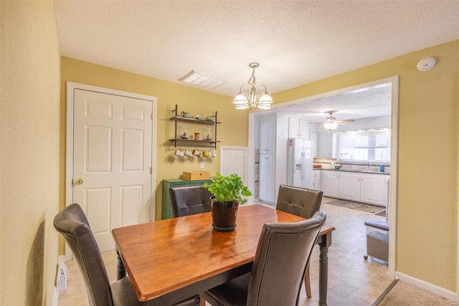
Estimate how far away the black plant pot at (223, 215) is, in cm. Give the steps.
Opposite edges: (224, 201), (224, 231)
Physical span ≈ 20.8 cm
Apparent span = 231 − 201 = 30 px
Focal length ≈ 220 px
Distance from the camera = focal length × physical span / apparent span = 220 × 20.8 / 30 = 152.5 cm
